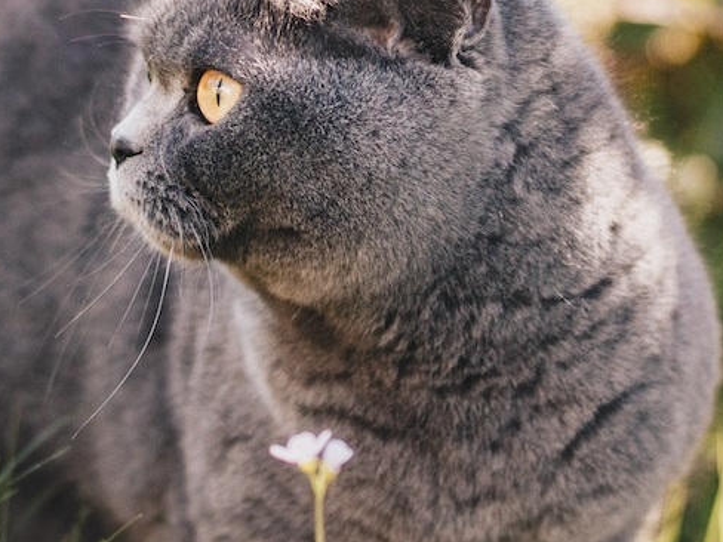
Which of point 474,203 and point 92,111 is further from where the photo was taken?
point 92,111

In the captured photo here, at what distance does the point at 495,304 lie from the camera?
154 centimetres

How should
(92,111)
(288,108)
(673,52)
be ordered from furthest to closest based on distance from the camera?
(673,52) → (92,111) → (288,108)

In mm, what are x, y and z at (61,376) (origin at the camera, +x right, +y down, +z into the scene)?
(-388, 136, 1981)

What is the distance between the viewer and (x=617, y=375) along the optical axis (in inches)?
62.7

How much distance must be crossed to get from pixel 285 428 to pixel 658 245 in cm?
45

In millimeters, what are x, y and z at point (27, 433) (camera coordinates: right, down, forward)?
(-442, 214, 2028)

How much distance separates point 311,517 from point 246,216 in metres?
0.35

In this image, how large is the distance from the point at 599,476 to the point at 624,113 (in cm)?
42

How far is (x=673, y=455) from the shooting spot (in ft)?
5.54

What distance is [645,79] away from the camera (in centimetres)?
300

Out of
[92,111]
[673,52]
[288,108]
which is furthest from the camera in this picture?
[673,52]

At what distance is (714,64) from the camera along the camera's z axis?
3405 mm

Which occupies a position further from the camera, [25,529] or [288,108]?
[25,529]

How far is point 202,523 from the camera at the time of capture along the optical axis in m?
1.75

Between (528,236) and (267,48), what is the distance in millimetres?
323

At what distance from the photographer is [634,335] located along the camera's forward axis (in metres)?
1.61

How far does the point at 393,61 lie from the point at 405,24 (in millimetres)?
39

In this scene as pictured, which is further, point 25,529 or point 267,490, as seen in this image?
point 25,529

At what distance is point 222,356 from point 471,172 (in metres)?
0.43

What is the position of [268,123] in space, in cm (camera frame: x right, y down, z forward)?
(-9, -15, 150)

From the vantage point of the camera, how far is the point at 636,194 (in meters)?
1.64

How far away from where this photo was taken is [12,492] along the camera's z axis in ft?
6.09
